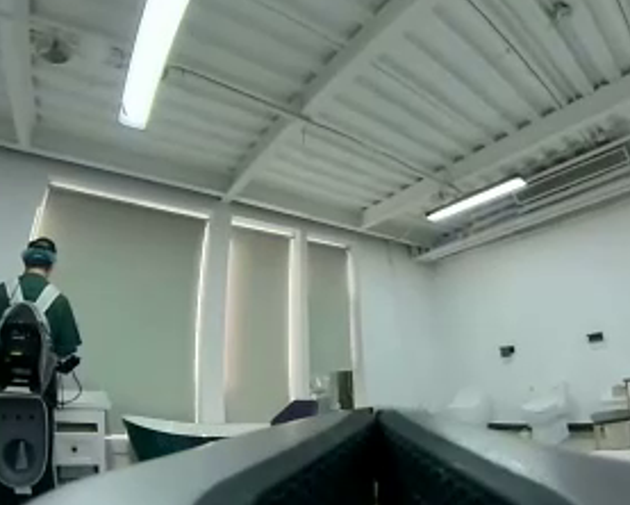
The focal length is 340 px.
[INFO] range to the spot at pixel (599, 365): 120.9 in
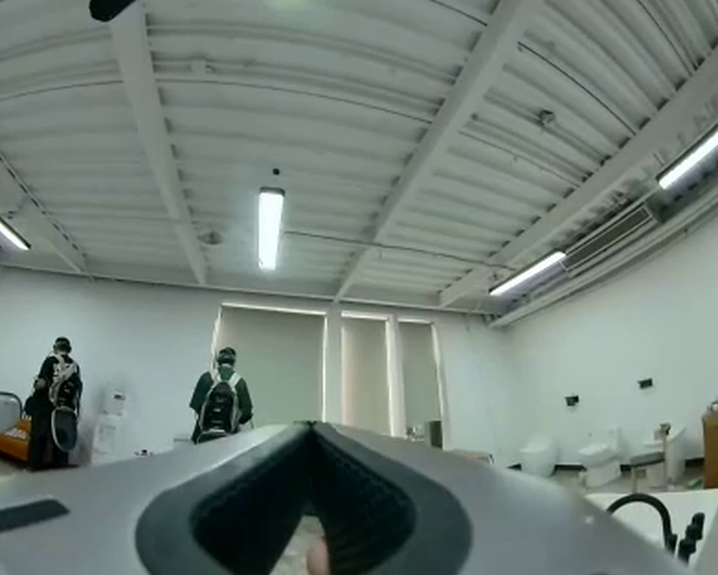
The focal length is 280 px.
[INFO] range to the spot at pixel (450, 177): 92.7 in
